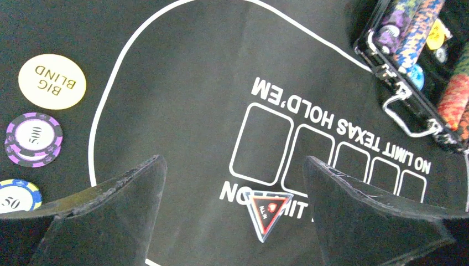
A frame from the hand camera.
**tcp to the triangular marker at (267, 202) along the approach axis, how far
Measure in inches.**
1.6 inches

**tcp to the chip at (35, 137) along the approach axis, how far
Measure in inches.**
2.0 inches

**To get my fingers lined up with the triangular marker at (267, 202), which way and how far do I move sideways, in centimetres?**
right by 4.2 centimetres

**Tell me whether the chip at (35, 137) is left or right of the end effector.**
left

